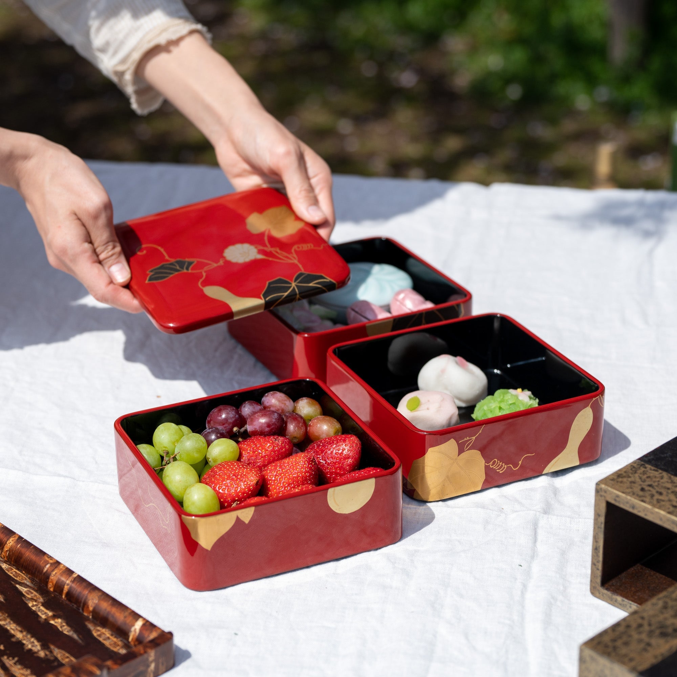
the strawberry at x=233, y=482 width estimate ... 3.5 cm
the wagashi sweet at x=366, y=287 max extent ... 7.3 cm
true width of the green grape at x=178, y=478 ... 2.2 cm
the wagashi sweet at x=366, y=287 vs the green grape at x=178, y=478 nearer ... The green grape
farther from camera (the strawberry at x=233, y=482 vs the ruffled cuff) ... The ruffled cuff
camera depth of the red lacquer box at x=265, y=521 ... 75.9 cm
